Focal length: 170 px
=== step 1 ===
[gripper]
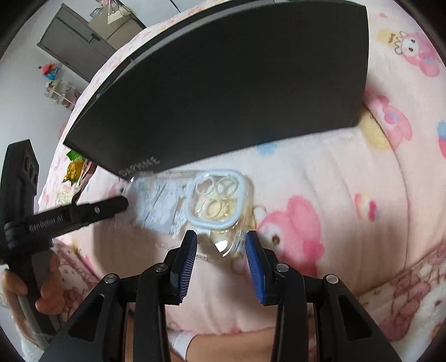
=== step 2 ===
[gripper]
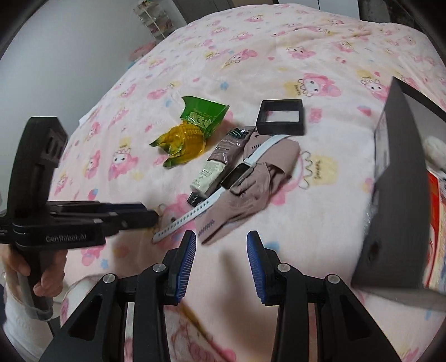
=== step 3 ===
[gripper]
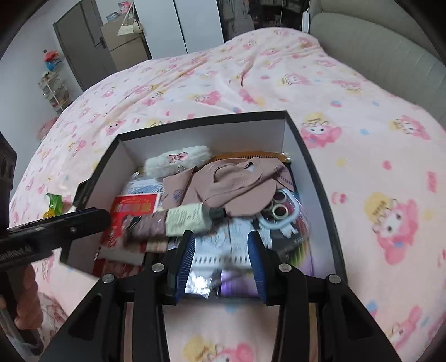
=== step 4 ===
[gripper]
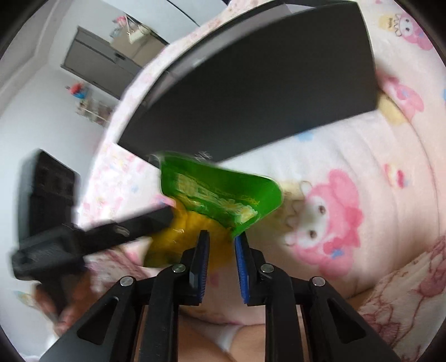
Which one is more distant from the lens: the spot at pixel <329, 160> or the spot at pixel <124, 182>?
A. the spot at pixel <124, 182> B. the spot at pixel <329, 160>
A.
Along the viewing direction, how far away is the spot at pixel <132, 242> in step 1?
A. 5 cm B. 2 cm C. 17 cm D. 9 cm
C.
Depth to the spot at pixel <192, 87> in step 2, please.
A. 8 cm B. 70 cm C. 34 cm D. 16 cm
C.
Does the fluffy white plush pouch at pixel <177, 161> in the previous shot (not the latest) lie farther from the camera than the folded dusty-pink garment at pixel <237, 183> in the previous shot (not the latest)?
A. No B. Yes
B.
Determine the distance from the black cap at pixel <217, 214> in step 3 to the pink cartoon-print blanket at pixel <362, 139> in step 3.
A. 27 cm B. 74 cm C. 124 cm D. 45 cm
A.
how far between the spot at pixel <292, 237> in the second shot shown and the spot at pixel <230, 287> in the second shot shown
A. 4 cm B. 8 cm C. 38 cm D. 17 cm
B.
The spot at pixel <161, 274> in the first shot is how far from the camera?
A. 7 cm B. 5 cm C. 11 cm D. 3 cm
A.
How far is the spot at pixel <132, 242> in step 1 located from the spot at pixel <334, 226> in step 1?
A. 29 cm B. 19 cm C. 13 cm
B.
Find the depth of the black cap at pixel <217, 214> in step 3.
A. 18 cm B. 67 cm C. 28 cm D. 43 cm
A.
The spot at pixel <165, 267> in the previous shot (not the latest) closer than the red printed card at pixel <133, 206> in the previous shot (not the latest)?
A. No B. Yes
B.
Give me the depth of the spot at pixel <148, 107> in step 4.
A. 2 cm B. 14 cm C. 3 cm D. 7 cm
B.
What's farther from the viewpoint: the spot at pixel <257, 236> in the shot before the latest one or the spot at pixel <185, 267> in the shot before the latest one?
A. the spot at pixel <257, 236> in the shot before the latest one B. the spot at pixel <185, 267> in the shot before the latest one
A.
